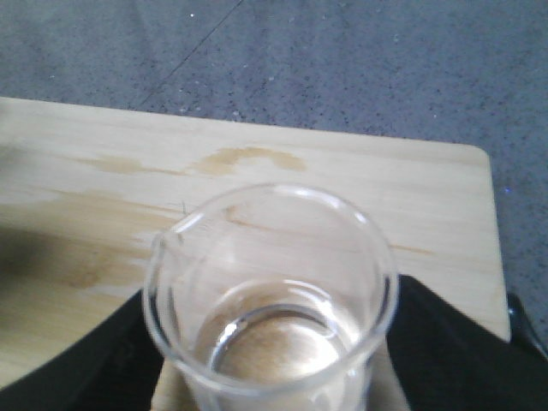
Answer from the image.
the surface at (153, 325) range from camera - 9.6cm.
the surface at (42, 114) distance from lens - 25.2cm.
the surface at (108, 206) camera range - 18.9cm.
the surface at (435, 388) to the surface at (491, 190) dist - 11.6cm.
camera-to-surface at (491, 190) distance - 17.9cm.
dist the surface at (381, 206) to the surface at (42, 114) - 20.6cm.
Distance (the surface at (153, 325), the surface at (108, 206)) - 10.7cm.
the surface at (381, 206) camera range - 17.7cm.
